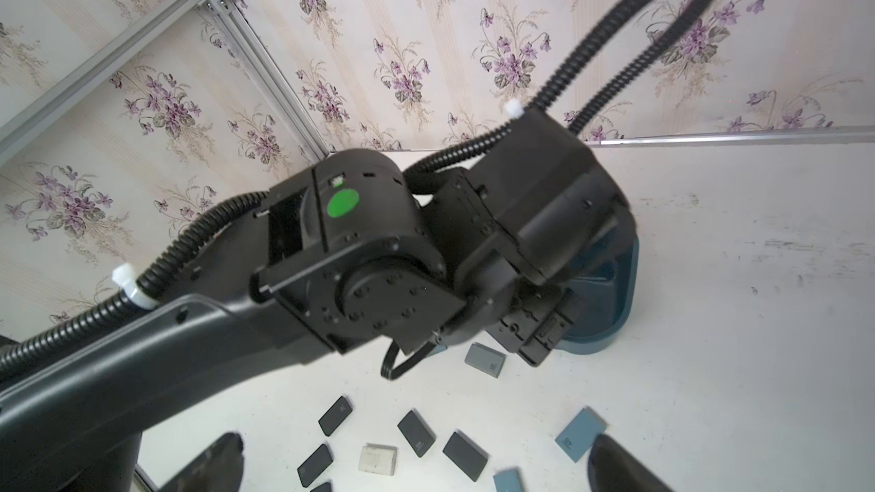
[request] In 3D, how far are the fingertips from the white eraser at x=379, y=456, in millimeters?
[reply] approx. 370mm
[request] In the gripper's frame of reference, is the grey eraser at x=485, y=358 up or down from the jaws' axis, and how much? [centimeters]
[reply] 21.0cm down
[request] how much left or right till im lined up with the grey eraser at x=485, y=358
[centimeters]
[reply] 9.4cm right
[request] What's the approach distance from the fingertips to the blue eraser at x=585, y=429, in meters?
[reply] approx. 0.181m
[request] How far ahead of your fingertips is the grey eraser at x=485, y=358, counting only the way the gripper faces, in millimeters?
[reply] approx. 272mm
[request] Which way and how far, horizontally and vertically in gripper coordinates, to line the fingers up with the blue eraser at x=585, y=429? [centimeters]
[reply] 17.8cm right, 21.5cm down
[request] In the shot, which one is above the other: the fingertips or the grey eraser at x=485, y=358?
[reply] the grey eraser at x=485, y=358
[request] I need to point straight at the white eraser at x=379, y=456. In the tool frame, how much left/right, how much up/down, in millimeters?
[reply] 37mm left, 301mm down
